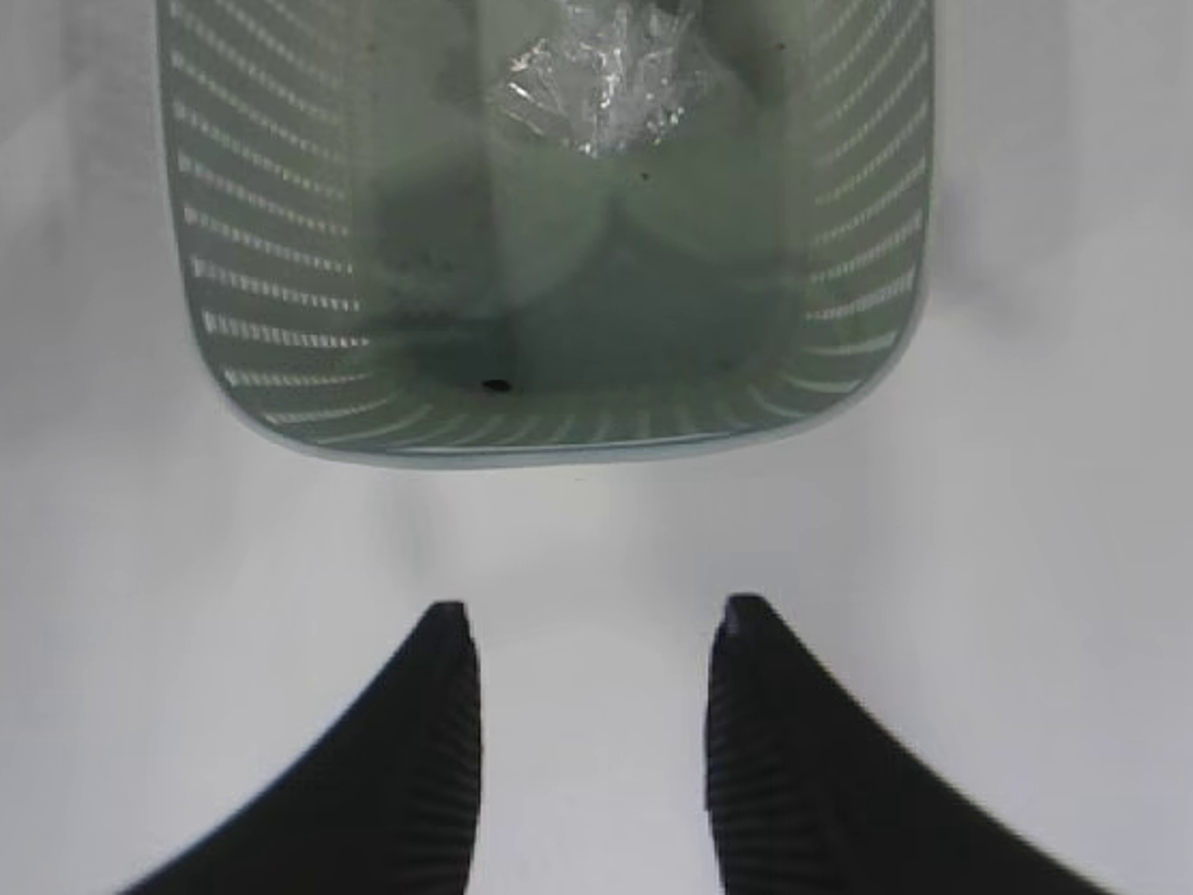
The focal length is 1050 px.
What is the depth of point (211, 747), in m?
0.296
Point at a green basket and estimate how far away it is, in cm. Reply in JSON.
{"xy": [428, 286], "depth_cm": 29.9}
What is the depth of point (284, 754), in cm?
29.5
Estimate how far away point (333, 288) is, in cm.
28.1
